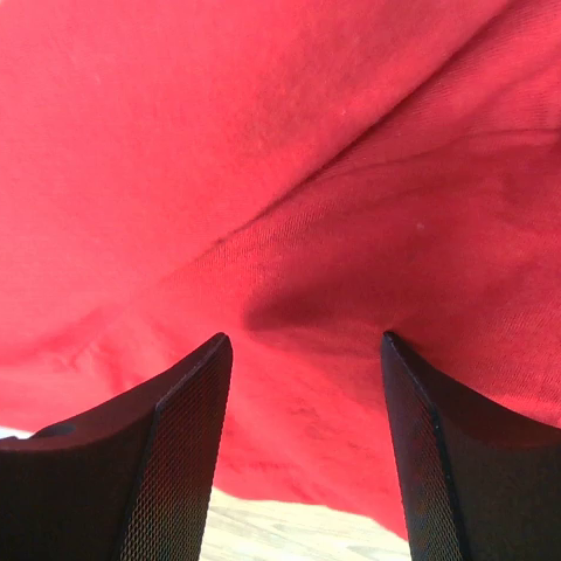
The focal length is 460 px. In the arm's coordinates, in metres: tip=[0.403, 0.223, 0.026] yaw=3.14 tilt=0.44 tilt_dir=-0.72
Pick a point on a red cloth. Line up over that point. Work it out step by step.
Red cloth: pixel (302, 178)
Going straight down, the gripper lands at: (309, 333)
Offset right in the picture ≈ -0.003 m
Offset up in the picture ≈ 0.052 m
Picture right, in the arm's axes = (cos(yaw), sin(yaw)) = (cos(3.14), sin(3.14)) = (-1.000, 0.002)
Picture up, in the arm's axes = (-sin(yaw), cos(yaw)) = (-0.002, -1.000)
Move = offset right × picture right + offset up × picture up = -0.003 × (-1.000, 0.002) + 0.052 × (-0.002, -1.000) = (0.003, -0.052) m
Goal = tip + move = (0.403, 0.223) + (0.003, -0.052) = (0.406, 0.171) m
Length of the move = √(0.003² + (-0.052)²) = 0.052 m
Lined up already (within 0.02 m)? 0.052 ≥ 0.02, so no
